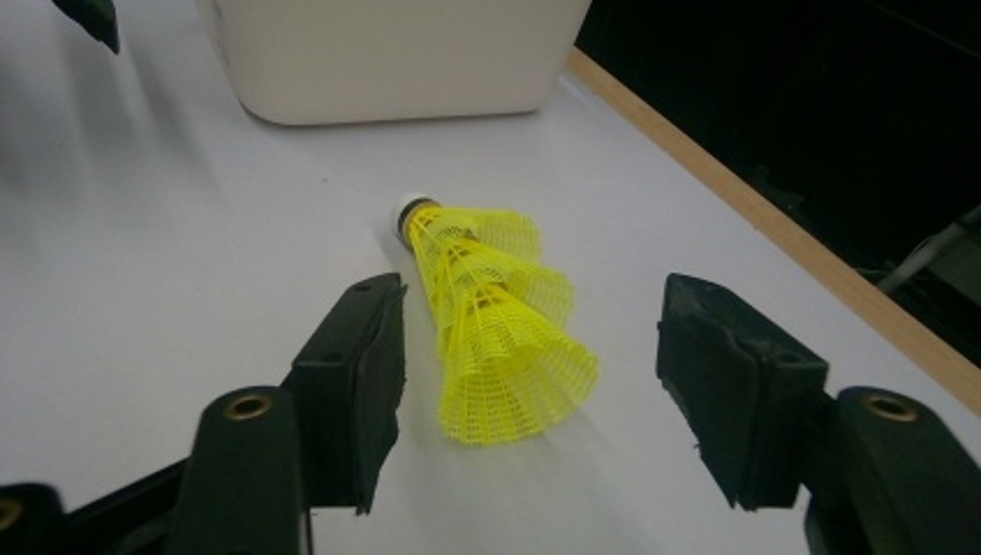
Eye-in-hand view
A gripper closing on the skirt at (503, 336) needs an opening of about 2.5 in.
The actual length of the skirt at (503, 336) is close to 4.1 in.
In camera coordinates, the skirt at (503, 336) has a depth of 7.5 in.
